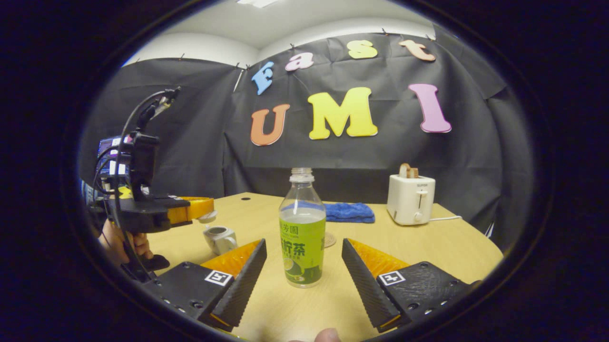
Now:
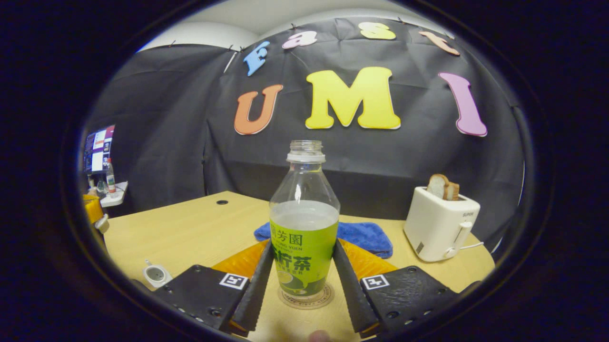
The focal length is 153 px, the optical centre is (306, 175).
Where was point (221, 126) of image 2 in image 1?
[238, 138]
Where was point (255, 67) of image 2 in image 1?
[264, 87]
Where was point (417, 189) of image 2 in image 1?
[391, 176]
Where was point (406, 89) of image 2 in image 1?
[382, 103]
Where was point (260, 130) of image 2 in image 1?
[273, 141]
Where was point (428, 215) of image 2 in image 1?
[397, 189]
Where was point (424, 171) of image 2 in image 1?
[396, 163]
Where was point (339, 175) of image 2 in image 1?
[336, 171]
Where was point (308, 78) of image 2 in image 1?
[309, 99]
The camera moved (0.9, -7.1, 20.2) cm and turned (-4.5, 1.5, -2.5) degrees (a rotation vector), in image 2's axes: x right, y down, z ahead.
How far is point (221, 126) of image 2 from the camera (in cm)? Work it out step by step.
Match in image 1: (238, 138)
Lens distortion: too large to triangulate
Estimated depth ≈ 86.7 cm
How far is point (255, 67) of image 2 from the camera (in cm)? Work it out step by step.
Match in image 1: (264, 87)
Lens distortion: too large to triangulate
Estimated depth ≈ 76.5 cm
